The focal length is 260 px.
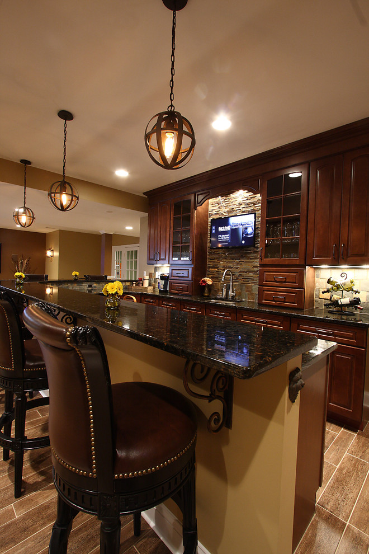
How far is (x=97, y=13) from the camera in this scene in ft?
4.96

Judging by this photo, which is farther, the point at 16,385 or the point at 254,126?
the point at 254,126

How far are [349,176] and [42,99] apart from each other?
9.78ft

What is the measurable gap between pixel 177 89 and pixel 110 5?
75 cm

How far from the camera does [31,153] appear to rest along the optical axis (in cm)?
348

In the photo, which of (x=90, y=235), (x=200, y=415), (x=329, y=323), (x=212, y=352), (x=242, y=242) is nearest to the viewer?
(x=212, y=352)

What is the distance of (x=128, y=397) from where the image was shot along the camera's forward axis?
38.6 inches

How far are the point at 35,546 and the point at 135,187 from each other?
15.3ft

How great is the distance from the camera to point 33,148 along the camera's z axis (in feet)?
10.9

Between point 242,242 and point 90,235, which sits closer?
point 242,242

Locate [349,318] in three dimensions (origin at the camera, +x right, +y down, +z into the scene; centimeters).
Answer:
(150, 38, 236)

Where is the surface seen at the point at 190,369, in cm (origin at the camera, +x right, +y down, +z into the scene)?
(2, 37, 105)

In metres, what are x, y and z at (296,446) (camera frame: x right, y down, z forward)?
(0.41, 0.63, 0.96)

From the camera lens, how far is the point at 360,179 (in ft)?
8.18

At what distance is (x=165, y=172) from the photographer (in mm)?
4027

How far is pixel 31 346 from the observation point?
175 centimetres

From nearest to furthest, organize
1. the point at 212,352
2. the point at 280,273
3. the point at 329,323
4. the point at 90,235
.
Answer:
the point at 212,352 → the point at 329,323 → the point at 280,273 → the point at 90,235

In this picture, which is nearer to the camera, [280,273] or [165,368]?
[165,368]

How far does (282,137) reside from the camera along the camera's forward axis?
2.81 m

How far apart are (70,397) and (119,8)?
2.01 metres

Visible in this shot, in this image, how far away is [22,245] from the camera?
984 centimetres

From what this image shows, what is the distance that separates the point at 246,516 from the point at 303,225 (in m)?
2.63

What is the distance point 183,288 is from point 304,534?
330cm
